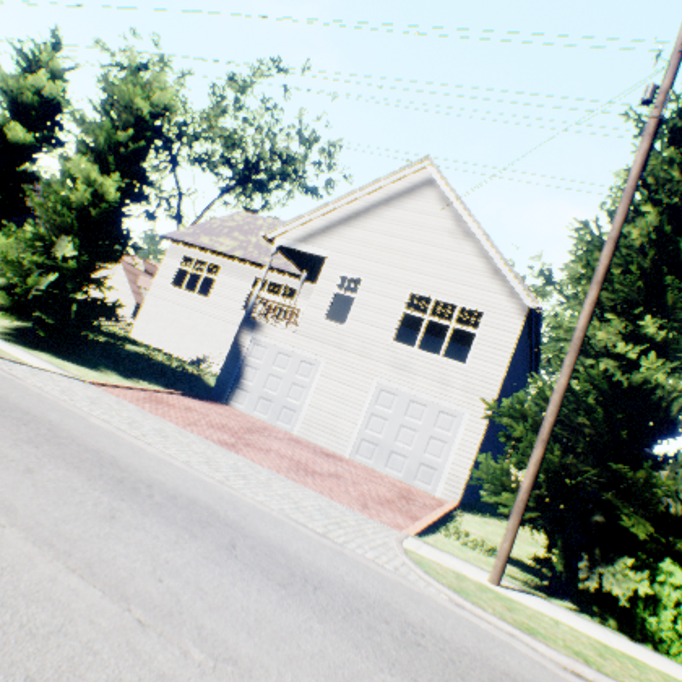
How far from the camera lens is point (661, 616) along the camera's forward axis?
8854 mm

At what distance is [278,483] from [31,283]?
11348 millimetres

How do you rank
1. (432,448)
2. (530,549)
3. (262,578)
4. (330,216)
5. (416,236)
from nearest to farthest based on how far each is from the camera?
(262,578)
(530,549)
(432,448)
(416,236)
(330,216)

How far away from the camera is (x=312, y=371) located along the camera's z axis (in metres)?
19.2

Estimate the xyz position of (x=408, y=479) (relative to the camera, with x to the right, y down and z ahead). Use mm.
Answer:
(2232, 4605, 17039)

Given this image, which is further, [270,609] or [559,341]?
[559,341]

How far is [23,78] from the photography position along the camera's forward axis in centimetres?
2029

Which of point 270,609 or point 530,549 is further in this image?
point 530,549

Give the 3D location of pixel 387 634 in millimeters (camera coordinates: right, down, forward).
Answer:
(472, 2983, 5206)

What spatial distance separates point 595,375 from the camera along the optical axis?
10.3 meters

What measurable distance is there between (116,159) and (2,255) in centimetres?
505

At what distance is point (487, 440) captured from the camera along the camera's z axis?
61.0ft

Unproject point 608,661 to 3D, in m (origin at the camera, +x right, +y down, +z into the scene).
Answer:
(3.67, 4.41, 7.01)

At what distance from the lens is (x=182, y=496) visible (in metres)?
7.22

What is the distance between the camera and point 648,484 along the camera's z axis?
30.6ft

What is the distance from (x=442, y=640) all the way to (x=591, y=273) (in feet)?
27.6

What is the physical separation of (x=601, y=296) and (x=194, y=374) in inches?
631

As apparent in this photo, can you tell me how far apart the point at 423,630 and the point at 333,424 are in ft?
41.8

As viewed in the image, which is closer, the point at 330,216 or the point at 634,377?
the point at 634,377

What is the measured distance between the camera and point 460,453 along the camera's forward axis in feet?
54.6

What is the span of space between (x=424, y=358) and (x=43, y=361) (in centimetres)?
1183

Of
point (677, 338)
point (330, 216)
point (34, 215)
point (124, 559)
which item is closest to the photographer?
point (124, 559)

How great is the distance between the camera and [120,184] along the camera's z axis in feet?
58.7
